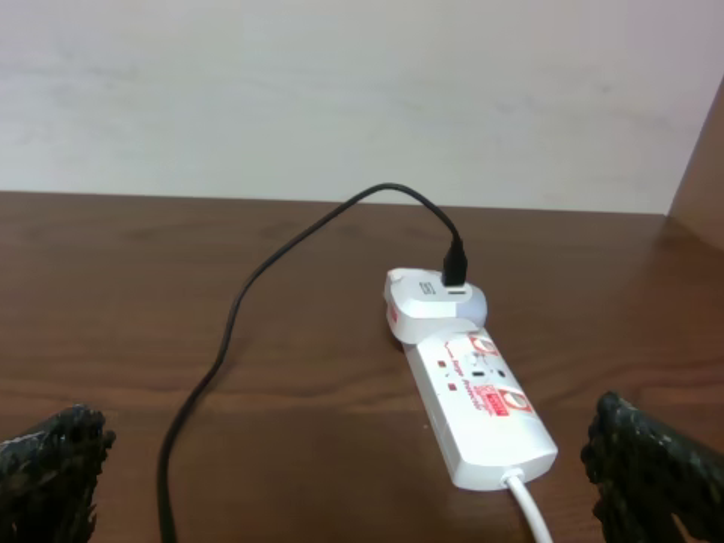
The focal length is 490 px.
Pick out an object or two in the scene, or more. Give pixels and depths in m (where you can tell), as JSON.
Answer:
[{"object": "socket", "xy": [477, 395], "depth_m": 0.311}, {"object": "charger cable", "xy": [237, 302]}]

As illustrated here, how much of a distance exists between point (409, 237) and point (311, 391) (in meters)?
0.27

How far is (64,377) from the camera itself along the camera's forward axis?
1.050ft

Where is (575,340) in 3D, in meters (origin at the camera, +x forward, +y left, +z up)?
(0.426, -0.180, -0.058)

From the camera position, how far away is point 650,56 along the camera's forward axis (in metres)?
0.60

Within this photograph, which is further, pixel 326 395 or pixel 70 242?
pixel 70 242

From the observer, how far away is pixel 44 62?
0.50 m

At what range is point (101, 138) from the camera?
546mm

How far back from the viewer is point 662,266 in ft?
1.86

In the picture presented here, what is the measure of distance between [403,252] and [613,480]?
0.45 m

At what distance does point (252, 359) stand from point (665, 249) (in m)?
0.52

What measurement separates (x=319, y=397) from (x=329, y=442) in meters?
0.04

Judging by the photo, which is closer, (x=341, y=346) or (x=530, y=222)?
(x=341, y=346)

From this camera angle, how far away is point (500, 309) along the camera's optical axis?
1.487ft

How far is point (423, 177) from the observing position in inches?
25.11

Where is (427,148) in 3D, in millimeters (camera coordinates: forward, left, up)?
(619, -81, 154)

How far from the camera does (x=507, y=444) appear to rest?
0.28 m
